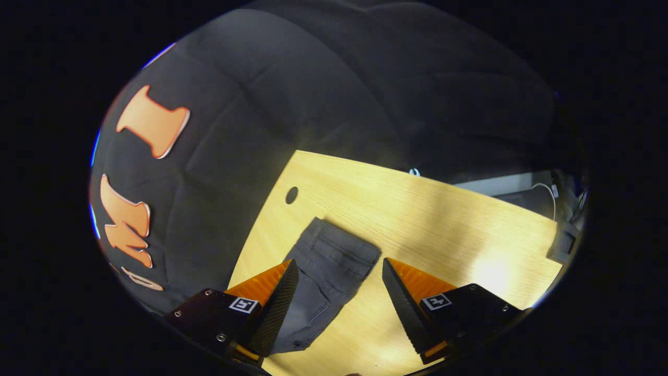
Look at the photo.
Point 253,210 is how far from the camera?
A: 44 inches B: 21 inches
B
Give the depth of the jeans at 329,261 relative to the camera.
A: 6 inches B: 10 inches
B
Compare the depth of point 449,246 and the table at 428,219. Which is farther?
A: point 449,246 B: the table at 428,219
B
Quick one: depth of point 298,247?
A: 13 inches B: 9 inches C: 18 inches D: 26 inches
A
the camera and point 329,318 less than 19 inches apart?
A: No B: Yes
B
Between the table at 428,219 and the jeans at 329,261, how far is it?
A: 4 inches B: 2 inches C: 3 inches D: 7 inches
D
Point 349,184 or point 469,163: which one is farther away from the camera?
A: point 349,184 B: point 469,163
B
Let me know the depth of point 415,251.
A: 7 inches B: 16 inches C: 36 inches
A
